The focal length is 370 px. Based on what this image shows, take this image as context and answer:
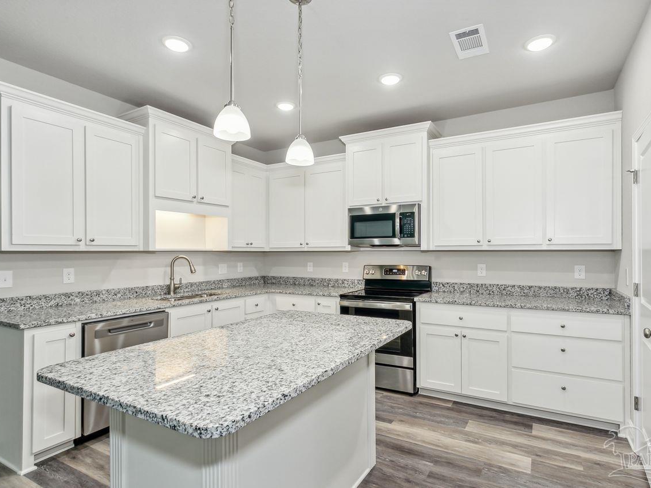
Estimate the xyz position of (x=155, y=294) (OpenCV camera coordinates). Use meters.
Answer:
(-1.62, 0.48, 3.60)

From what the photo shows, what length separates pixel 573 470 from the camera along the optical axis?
213 cm

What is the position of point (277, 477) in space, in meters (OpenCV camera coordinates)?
(-0.17, 0.87, 1.38)

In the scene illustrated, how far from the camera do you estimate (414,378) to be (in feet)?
10.9

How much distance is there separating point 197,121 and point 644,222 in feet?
12.6

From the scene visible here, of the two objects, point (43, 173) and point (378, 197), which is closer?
point (43, 173)

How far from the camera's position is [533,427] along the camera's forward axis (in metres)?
2.68

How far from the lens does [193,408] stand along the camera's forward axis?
3.27 ft

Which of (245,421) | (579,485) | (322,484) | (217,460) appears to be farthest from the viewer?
(579,485)

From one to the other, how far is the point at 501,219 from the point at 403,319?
4.08ft

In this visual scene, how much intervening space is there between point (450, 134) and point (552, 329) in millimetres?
2085

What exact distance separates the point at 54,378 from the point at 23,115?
2.05 m

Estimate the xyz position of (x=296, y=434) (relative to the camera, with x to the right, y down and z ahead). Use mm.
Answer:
(-114, 774, 1508)

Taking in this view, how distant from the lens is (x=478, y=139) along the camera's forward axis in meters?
3.27

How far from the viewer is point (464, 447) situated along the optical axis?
244cm

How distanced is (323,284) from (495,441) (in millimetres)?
2530

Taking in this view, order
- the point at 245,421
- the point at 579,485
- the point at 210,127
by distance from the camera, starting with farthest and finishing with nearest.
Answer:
the point at 210,127
the point at 579,485
the point at 245,421

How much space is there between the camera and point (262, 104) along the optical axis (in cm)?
344

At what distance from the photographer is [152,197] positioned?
316 cm

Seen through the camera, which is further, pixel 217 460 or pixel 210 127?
pixel 210 127

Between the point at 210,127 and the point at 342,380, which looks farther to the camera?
the point at 210,127

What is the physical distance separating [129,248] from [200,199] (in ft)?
2.63

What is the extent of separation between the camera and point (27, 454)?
90.7 inches
